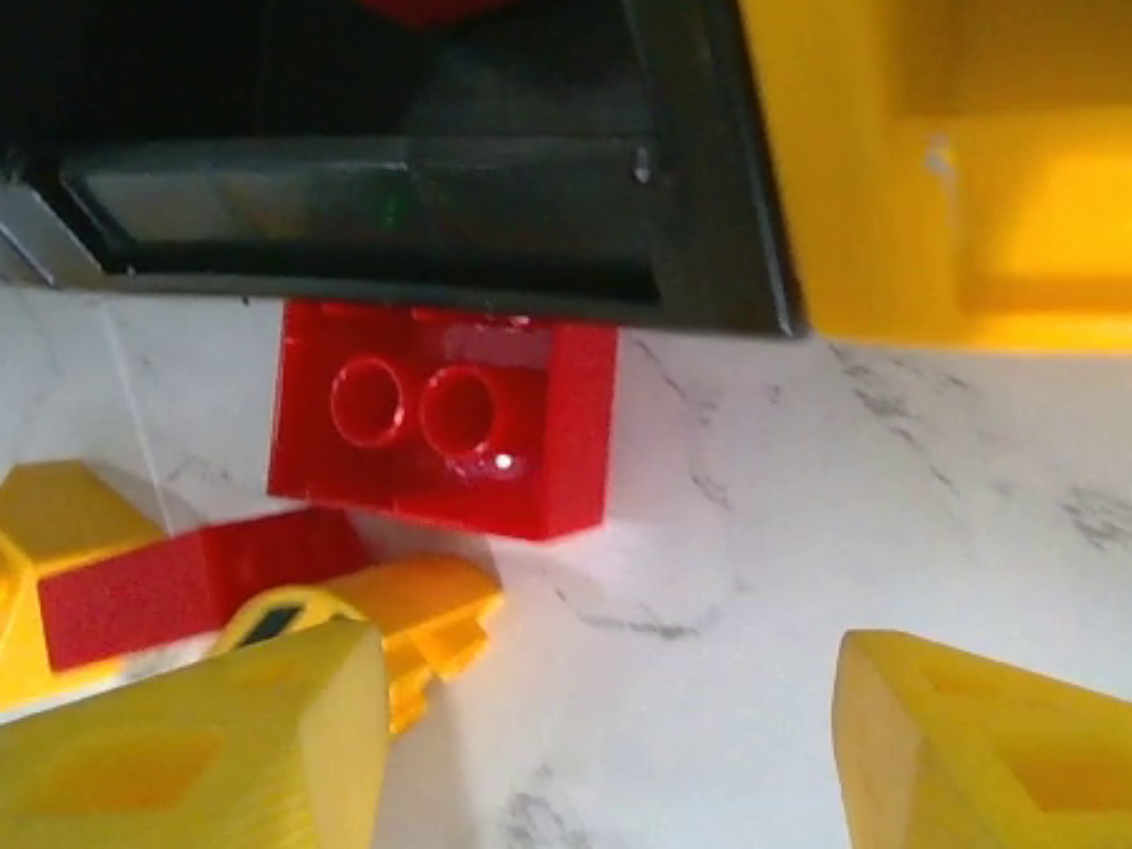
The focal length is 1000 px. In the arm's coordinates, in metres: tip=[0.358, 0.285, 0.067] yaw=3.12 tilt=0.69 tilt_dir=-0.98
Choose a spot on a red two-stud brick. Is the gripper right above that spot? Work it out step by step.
Red two-stud brick: pixel (443, 415)
Going straight down, the gripper lands at: (772, 592)
Gap right in the picture ≈ -0.041 m
Gap up in the picture ≈ 0.024 m
Picture right, in the arm's axes = (cos(yaw), sin(yaw)) = (cos(3.12), sin(3.12)) = (-1.000, 0.022)
Picture up, in the arm's axes = (-sin(yaw), cos(yaw)) = (-0.022, -1.000)
Move = gap right * picture right + gap up * picture up = -0.041 * (-1.000, 0.022) + 0.024 * (-0.022, -1.000) = (0.040, -0.025) m
New position = tip + move = (0.358, 0.285) + (0.040, -0.025) = (0.398, 0.260) m
Distance to move = sqrt(0.040^2 + (-0.025)^2) = 0.047 m
Lined up (within 0.02 m)? 0.047 >= 0.02, so no
